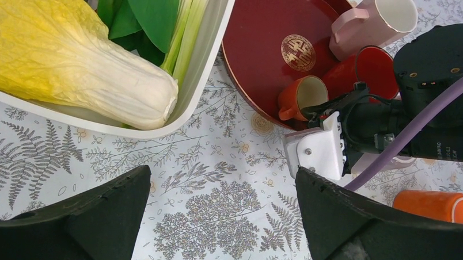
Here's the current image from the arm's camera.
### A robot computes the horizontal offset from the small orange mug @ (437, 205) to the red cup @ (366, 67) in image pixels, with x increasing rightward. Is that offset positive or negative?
negative

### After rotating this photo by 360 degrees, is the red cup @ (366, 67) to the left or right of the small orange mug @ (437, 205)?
left

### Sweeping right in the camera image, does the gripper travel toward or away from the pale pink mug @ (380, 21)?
toward

